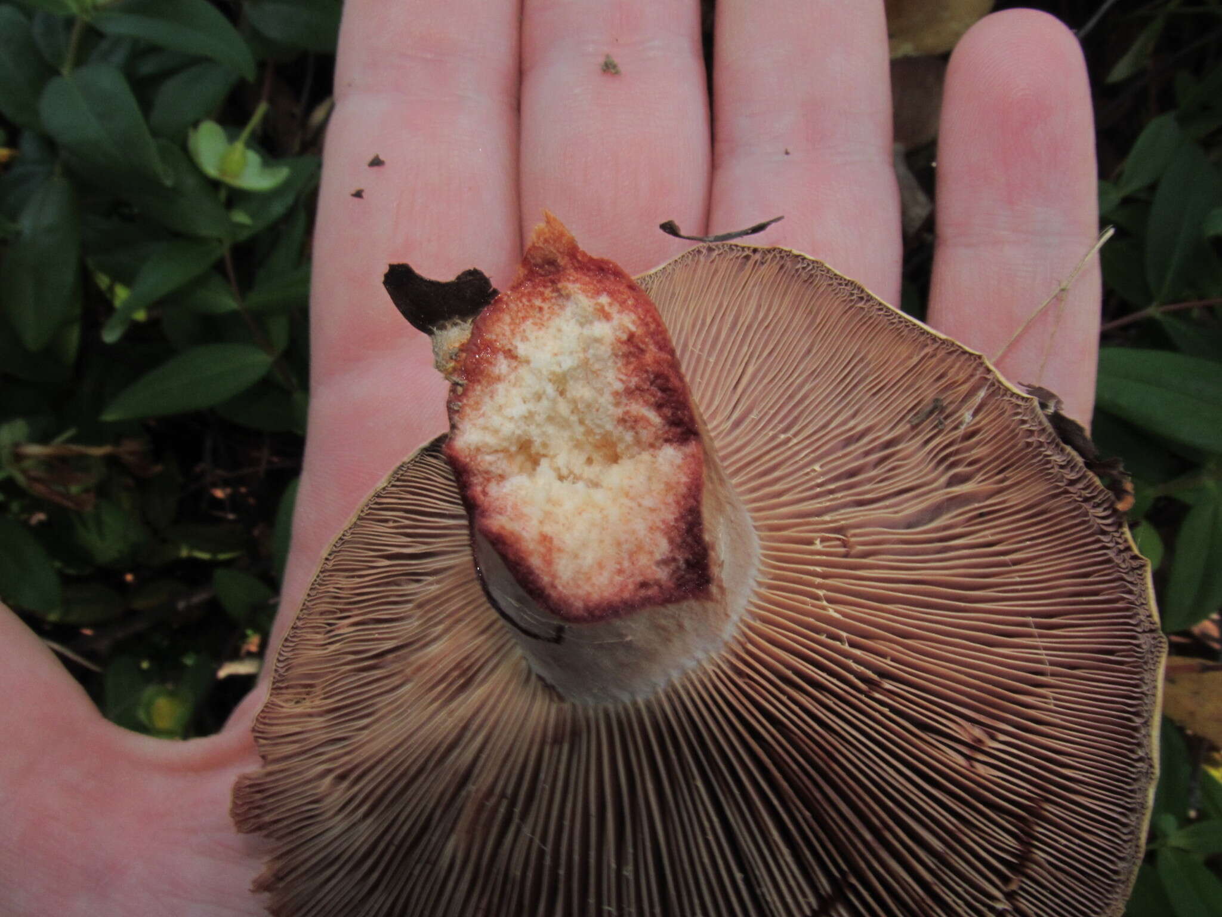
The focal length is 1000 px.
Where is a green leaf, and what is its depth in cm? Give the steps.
Location: (191, 382)
Edge pixels: (102, 414), (267, 354)
Size in the image = √((267 - 102)² + (414 - 354)²) = 176 px
True size ≈ 2.5 cm
Distance = focal length · true size / size in the image = 1000 · 2.5 / 176 = 14.2 cm
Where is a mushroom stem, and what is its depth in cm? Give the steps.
Location: (586, 474)
Edge pixels: (527, 247), (663, 683)
Size in the image = √((663 - 527)² + (683 - 247)²) = 457 px
True size ≈ 3.8 cm
Distance = focal length · true size / size in the image = 1000 · 3.8 / 457 = 8.3 cm
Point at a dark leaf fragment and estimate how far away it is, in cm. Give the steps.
Location: (1085, 448)
Edge pixels: (1025, 383), (1132, 506)
Size in the image = √((1132 - 1025)² + (506 - 383)²) = 163 px
True size ≈ 1.6 cm
Distance = focal length · true size / size in the image = 1000 · 1.6 / 163 = 9.8 cm
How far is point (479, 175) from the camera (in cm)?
15.1
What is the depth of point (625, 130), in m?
0.150
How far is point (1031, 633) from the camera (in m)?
0.095
